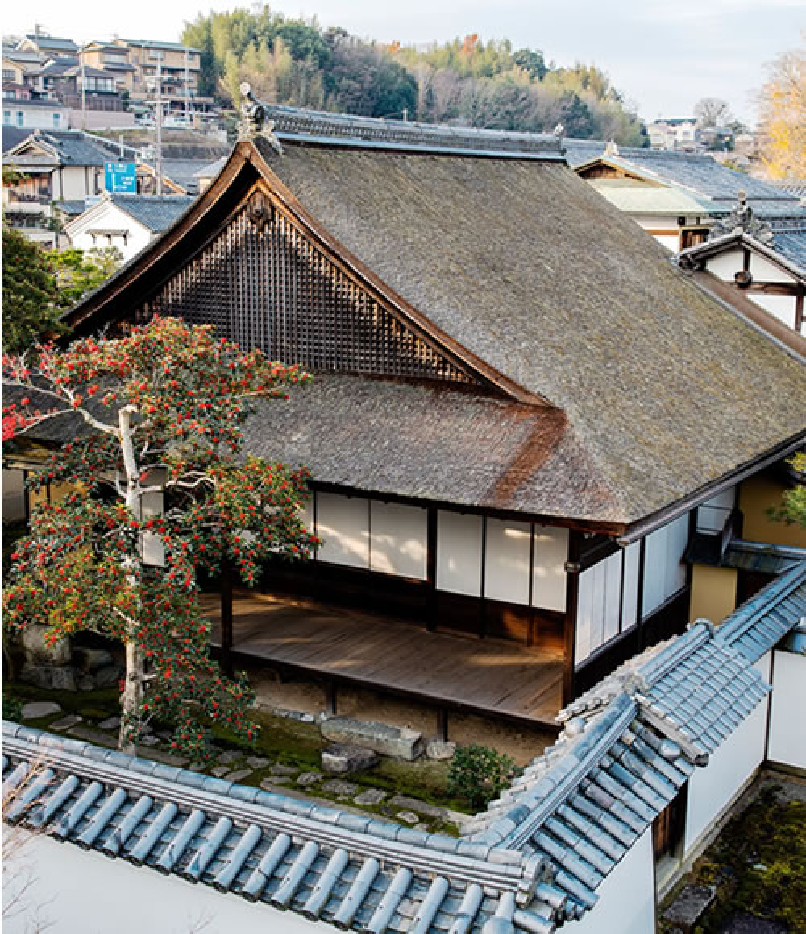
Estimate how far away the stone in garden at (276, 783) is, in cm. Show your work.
Edges: (260, 783), (289, 783)
Actual size: about 28.4 cm
Size in pixels = 289 - 260 = 29 px
Focal length: about 1120 px
Depth = focal length * actual size / size in pixels = 1120 * 28.4 / 29 = 1096.8 cm
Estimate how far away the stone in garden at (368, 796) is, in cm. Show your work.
Edges: (352, 800), (387, 793)
Actual size: about 33.6 cm
Size in pixels = sqrt((387 - 352)^2 + (800 - 793)^2) = 36 px
Depth = focal length * actual size / size in pixels = 1120 * 33.6 / 36 = 1045.3 cm
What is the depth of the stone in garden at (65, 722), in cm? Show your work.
Edges: (50, 728), (81, 716)
Actual size: about 34.9 cm
Size in pixels = sqrt((81 - 50)^2 + (728 - 716)^2) = 33 px
Depth = focal length * actual size / size in pixels = 1120 * 34.9 / 33 = 1184.5 cm
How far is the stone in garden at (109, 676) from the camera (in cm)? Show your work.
Edges: (93, 676), (121, 676)
Actual size: about 32.6 cm
Size in pixels = 121 - 93 = 28 px
Depth = focal length * actual size / size in pixels = 1120 * 32.6 / 28 = 1304.0 cm
